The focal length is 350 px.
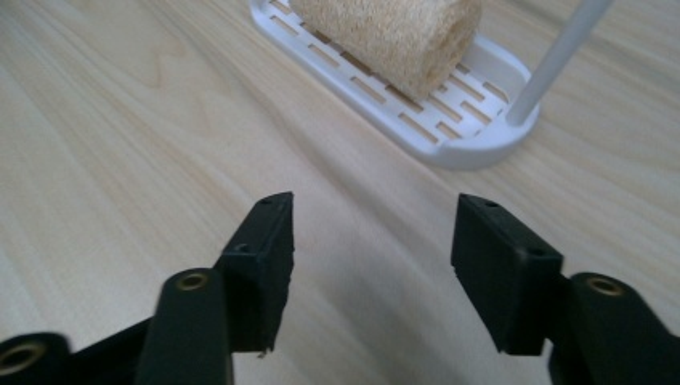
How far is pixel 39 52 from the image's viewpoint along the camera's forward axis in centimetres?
18.4

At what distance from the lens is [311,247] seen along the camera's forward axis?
13.7cm

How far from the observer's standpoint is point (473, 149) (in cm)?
13.9

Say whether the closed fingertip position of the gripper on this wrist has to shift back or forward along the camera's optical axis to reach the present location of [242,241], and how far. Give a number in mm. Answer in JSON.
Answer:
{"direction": "back", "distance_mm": 40}

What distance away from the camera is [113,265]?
134 millimetres

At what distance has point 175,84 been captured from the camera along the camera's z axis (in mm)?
174

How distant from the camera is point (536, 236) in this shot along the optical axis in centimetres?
7.4

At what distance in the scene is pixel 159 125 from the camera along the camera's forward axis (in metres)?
0.163

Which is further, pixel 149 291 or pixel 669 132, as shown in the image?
pixel 669 132

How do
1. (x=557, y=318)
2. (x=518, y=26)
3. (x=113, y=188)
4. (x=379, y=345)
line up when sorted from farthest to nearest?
1. (x=518, y=26)
2. (x=113, y=188)
3. (x=379, y=345)
4. (x=557, y=318)

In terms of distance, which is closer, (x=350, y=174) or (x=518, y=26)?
(x=350, y=174)

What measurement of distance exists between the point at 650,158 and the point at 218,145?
193mm

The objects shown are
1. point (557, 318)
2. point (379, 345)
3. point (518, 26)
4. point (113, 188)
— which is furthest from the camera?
point (518, 26)

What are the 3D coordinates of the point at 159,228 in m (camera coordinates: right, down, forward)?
(-0.073, 0.015, 0.140)

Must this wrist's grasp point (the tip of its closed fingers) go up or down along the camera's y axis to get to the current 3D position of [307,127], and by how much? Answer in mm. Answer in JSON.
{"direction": "up", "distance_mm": 37}

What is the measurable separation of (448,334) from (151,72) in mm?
183

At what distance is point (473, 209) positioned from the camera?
3.44 inches

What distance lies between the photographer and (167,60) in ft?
0.594

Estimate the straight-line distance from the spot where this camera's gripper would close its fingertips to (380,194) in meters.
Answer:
0.036

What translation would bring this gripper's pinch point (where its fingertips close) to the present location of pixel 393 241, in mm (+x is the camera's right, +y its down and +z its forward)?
(13, 13, 25)

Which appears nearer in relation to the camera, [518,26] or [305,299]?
[305,299]

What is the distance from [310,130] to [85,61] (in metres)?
0.127

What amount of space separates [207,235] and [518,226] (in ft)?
0.366

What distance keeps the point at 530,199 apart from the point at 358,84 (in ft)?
0.311

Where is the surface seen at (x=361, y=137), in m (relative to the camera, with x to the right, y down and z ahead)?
(0.010, -0.025, 0.160)

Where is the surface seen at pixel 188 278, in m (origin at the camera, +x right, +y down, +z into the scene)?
(-0.029, 0.016, 0.066)

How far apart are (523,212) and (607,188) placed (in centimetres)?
4.0
